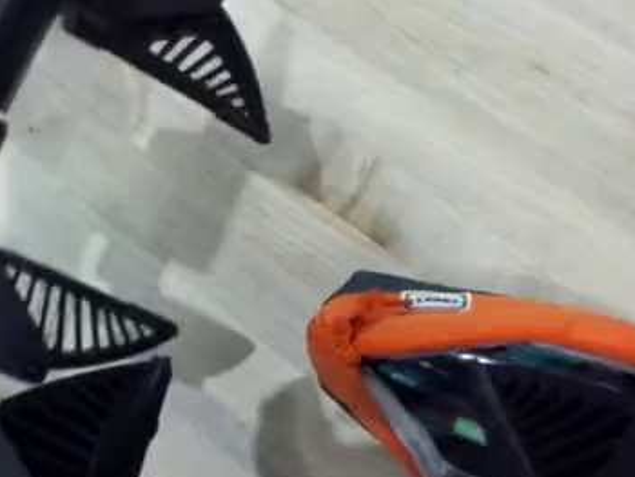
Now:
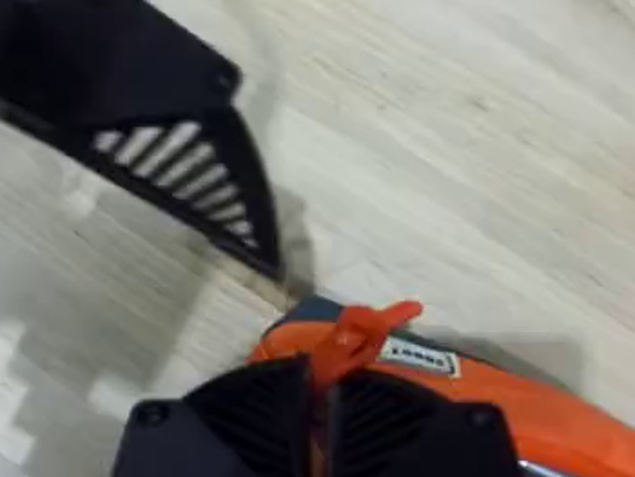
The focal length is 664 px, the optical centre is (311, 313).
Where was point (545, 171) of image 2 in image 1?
[597, 123]
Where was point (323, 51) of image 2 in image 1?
[411, 27]
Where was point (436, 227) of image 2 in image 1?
[500, 170]
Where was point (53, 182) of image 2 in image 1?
[193, 133]
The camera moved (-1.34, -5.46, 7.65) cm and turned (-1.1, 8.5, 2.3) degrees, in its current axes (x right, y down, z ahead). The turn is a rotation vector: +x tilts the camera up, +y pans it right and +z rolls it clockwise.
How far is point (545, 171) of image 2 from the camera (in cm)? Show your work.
Same point in image 1: (597, 123)
Lens distortion: small
Corrected for the turn = (597, 123) rotated by (1.1, -8.5, -2.3) degrees = (480, 110)
Parallax in x = 480 − 545 = -65 px
Pixels from centre = 480 − 311 = 169 px
Depth = (focal length × move right − pixels from centre × move ahead) / parallax = (664 × (-1.34) − 169 × 7.65) / (-65) = (-889.76 − 1292.85) / (-65) = -2182.61 / (-65) = 33.6 cm
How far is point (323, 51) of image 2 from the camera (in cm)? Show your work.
Same point in image 1: (411, 27)
Lens distortion: small
Corrected for the turn = (411, 27) rotated by (1.1, -8.5, -2.3) degrees = (300, 13)
Parallax in y = 13 − 51 = -38 px
Pixels from centre = 13 − 313 = -300 px
Depth = (focal length × move down − pixels from centre × move ahead) / parallax = (664 × (-5.46) − (-300) × 7.65) / (-38) = (-3625.44 − (-2295)) / (-38) = -1330.44 / (-38) = 35.0 cm
